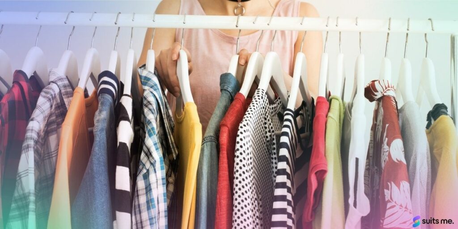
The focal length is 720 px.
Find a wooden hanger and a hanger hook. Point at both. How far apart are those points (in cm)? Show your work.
Wooden hanger: pixel (183, 77), depth ≈ 139.5 cm
Hanger hook: pixel (388, 37), depth ≈ 147.9 cm
Offset across the image ≈ 42.6 cm
Depth offset = 147.9 − 139.5 = 8.4 cm
Distance = √(offset across the image² + depth offset²) = √(42.6² + 8.4²) = 43.4 cm
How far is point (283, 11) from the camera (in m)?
1.892
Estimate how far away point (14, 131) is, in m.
1.336
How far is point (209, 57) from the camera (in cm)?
183.3
